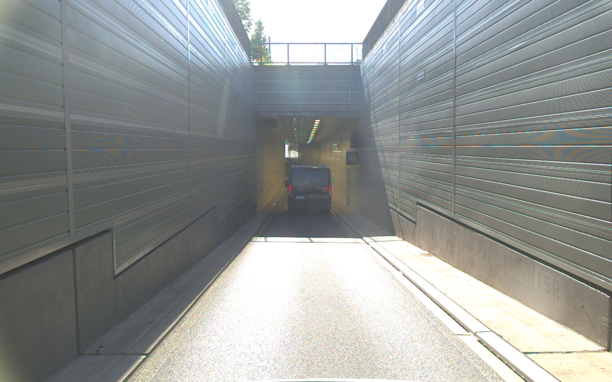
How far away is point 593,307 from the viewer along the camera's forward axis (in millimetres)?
5100

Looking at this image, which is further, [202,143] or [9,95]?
[202,143]

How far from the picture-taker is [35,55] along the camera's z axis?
3.82 meters

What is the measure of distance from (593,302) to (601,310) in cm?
14

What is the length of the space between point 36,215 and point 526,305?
558 centimetres

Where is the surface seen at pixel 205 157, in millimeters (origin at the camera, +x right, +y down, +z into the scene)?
(-2216, -612, 10809)

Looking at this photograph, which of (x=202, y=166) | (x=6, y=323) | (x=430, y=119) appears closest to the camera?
(x=6, y=323)

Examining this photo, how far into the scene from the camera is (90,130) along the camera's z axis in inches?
190

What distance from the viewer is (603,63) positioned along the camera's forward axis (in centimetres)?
491

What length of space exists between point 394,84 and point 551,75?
963 centimetres

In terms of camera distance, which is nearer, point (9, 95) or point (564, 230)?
point (9, 95)

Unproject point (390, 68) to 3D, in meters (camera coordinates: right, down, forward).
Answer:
(2.47, -3.55, 16.06)

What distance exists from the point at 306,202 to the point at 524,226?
16.7 m

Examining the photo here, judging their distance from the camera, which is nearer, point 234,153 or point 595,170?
point 595,170

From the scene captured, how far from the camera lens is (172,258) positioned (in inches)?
309

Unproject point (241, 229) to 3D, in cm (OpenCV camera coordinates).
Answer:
(-224, 127, 1646)

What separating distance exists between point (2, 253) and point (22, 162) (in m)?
0.63

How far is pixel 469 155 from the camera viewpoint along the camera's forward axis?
28.6ft

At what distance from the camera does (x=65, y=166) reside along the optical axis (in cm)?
429

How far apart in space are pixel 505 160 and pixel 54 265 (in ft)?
19.1

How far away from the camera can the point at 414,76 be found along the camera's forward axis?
12714 millimetres

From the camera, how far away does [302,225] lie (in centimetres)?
1825

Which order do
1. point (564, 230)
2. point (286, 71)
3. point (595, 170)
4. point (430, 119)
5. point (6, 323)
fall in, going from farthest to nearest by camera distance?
point (286, 71) → point (430, 119) → point (564, 230) → point (595, 170) → point (6, 323)
